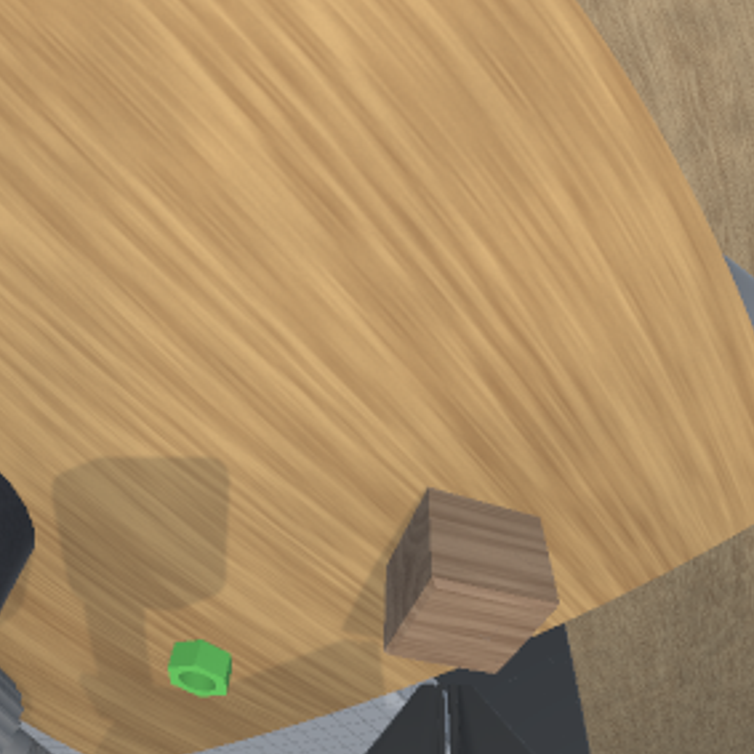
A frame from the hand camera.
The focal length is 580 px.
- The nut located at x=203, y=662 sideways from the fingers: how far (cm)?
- left: 7.1 centimetres
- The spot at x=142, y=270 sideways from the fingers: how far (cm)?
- left: 5.9 centimetres
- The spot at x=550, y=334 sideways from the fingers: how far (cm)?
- right: 1.9 centimetres
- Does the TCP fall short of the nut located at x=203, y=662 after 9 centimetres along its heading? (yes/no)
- no
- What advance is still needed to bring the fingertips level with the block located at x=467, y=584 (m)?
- 0.013 metres
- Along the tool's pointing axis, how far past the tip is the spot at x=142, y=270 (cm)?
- 2.9 centimetres
